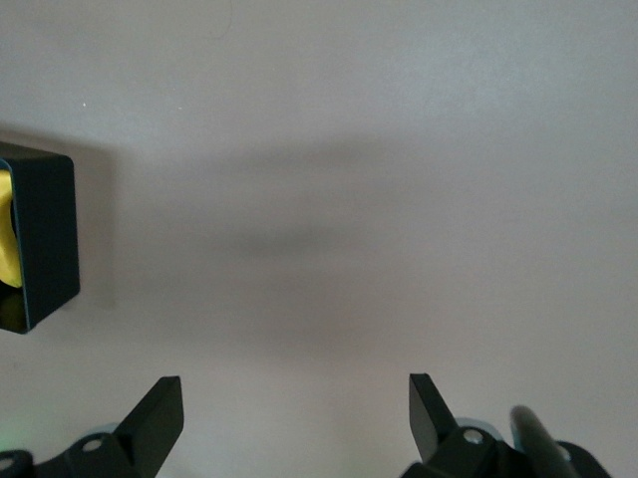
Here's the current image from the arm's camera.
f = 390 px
1. Depth to point x=115, y=23, please. [mm] Answer in JSON.
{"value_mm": 471}
2. Report the point-to-point distance between point x=336, y=116 and point x=318, y=216. [mm] Answer in JSON.
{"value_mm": 127}
3. Under 1000 millimeters from the camera, point x=74, y=71? Answer in JSON.
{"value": true}
